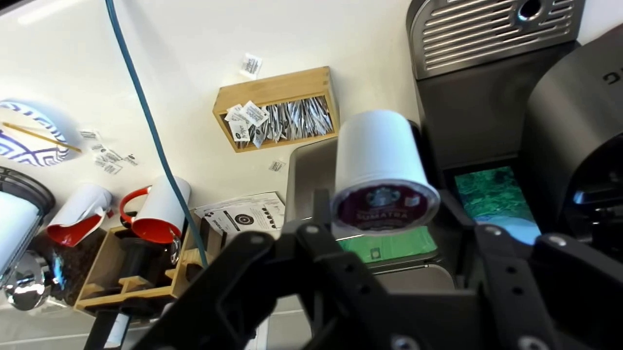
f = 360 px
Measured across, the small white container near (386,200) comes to 3.8 cm.
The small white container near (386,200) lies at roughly 15.3 cm from the camera.
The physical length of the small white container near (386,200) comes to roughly 6.0 cm.
